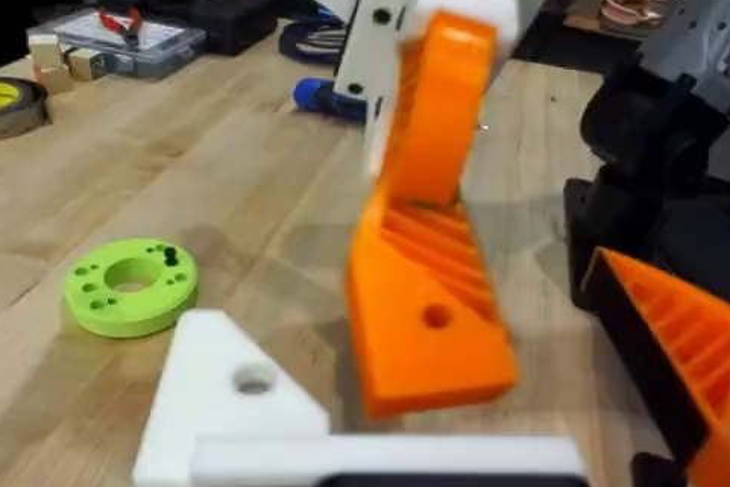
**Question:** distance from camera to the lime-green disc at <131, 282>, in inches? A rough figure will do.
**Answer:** About 16 inches.

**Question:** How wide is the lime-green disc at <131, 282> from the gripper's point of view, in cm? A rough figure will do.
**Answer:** About 9 centimeters.

